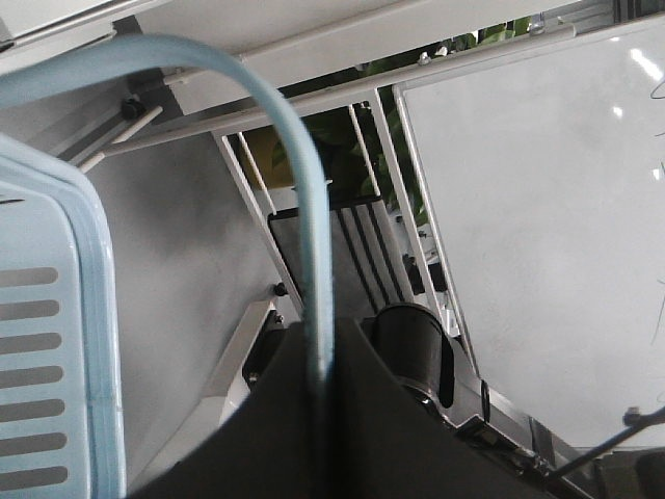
Is it the spot at [219, 62] or the spot at [166, 298] that's farther from the camera?
spot at [166, 298]
Roughly how far is the spot at [223, 38] from the spot at [159, 345] in the actual scene? Report lengths in cm. Number only.
86
what is distance of the spot at [448, 119] to the camera
Report lengths in cm. Number only.
102
Camera-wise, the spot at [475, 131] or the spot at [135, 243], which is closer?
spot at [475, 131]
